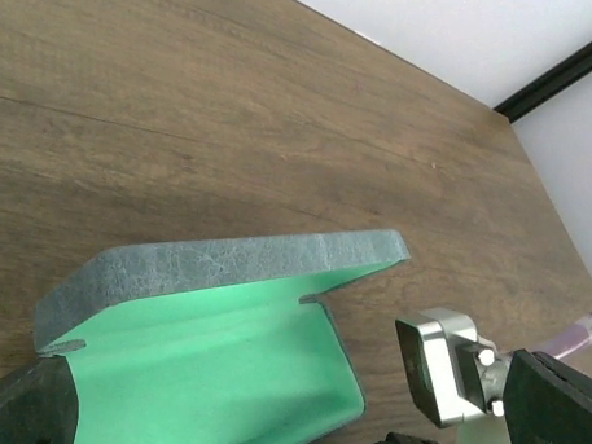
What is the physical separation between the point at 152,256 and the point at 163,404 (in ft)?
0.329

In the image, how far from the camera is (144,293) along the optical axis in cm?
14.0

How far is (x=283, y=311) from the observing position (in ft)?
0.902

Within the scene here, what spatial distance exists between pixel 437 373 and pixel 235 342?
0.102 meters

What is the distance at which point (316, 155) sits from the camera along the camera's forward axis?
1.290 feet

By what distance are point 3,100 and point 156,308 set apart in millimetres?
149

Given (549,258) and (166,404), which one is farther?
(549,258)

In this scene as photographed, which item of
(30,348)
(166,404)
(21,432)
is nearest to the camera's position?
(21,432)

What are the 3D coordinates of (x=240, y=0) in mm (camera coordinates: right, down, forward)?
(-49, -194, 435)

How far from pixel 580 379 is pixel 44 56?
28.4 cm

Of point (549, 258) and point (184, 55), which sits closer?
point (184, 55)

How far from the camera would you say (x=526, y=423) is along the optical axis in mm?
89

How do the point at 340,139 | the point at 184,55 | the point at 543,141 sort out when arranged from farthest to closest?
the point at 543,141 > the point at 340,139 > the point at 184,55

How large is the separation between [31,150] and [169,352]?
0.115 meters

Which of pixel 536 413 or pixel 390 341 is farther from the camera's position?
pixel 390 341

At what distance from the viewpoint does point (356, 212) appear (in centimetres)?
39.1

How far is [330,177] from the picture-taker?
1.283 ft

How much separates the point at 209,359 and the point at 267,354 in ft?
0.114

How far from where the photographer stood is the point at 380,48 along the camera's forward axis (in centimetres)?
59.4

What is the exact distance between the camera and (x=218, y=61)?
0.370 meters

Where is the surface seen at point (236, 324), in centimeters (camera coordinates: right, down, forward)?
(-3.0, 5.1, 25.5)

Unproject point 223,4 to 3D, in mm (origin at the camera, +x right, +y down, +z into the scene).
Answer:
(-61, -182, 414)

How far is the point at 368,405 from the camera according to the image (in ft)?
0.987
